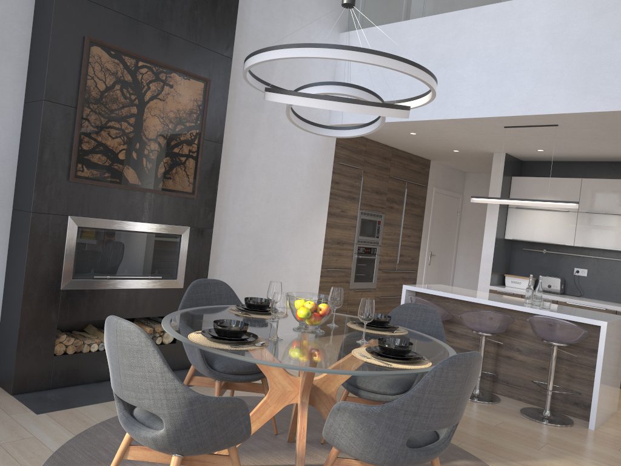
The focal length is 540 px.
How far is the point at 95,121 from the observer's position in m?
3.75

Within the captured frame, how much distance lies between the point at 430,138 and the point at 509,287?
7.12 feet

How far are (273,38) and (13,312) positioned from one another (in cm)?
345

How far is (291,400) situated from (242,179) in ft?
9.43

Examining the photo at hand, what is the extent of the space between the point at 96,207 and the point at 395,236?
4.49 m

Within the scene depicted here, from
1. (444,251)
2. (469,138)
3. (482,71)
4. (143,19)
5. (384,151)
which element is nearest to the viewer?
(143,19)

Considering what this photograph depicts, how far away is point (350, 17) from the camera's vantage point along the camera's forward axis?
6182 millimetres

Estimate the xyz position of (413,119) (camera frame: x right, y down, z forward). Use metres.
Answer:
(1.04, -1.15, 5.42)

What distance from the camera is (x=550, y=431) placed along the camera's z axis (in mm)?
4031

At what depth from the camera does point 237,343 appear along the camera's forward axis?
2.30 metres

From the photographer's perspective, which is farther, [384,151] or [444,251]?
[444,251]

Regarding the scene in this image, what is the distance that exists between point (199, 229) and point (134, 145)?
0.90 m

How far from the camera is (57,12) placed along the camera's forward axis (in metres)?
3.50

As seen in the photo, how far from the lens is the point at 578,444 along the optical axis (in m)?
3.82

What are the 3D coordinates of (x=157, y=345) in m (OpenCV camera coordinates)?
(-1.23, 0.90, 4.32)

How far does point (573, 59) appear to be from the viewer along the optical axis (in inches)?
176

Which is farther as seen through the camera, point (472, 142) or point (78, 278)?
point (472, 142)

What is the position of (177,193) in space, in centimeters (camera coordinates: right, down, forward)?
(-106, -32, 430)

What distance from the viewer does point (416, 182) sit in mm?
7716

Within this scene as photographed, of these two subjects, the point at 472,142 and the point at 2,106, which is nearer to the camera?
the point at 2,106

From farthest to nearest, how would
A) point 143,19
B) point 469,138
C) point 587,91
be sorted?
point 469,138
point 587,91
point 143,19

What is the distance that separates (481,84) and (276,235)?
8.19 ft

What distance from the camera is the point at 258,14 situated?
5.20 metres
